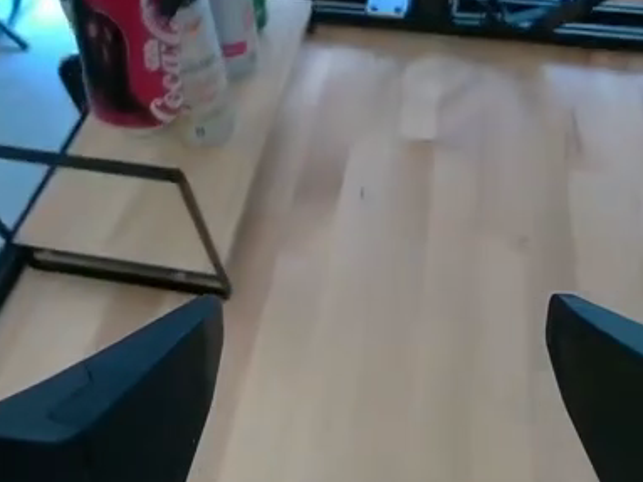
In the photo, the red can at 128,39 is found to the left of the gripper.
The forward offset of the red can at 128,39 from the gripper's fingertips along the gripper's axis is 9.9 inches.
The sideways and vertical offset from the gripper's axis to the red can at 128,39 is 5.2 inches to the left and 1.9 inches up.
